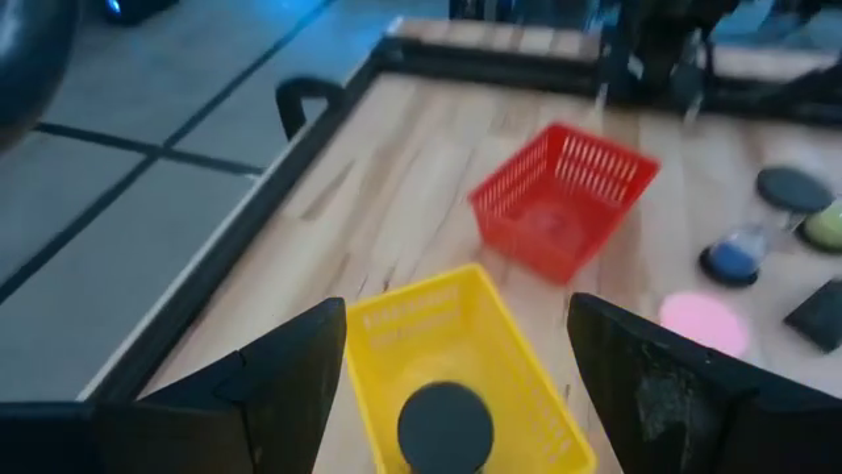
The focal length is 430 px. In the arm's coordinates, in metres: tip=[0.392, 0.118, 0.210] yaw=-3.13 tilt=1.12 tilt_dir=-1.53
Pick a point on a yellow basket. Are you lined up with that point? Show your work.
Yellow basket: at (507, 345)
Going straight down, the gripper lands at: (462, 460)
Gap right in the picture: about 0.036 m
Gap up in the picture: about 0.092 m
Picture right, in the arm's axes = (cos(yaw), sin(yaw)) = (cos(-3.13), sin(-3.13)) = (-1.000, -0.012)
Picture up, in the arm's axes = (-sin(yaw), cos(yaw)) = (0.012, -1.000)
Move = gap right * picture right + gap up * picture up = 0.036 * (-1.000, -0.012) + 0.092 * (0.012, -1.000) = (-0.035, -0.092) m
Goal = tip + move = (0.392, 0.118) + (-0.035, -0.092) = (0.357, 0.026) m
Distance to move = sqrt((-0.035)^2 + (-0.092)^2) = 0.098 m
Lined up (within 0.02 m)? 0.098 >= 0.02, so no
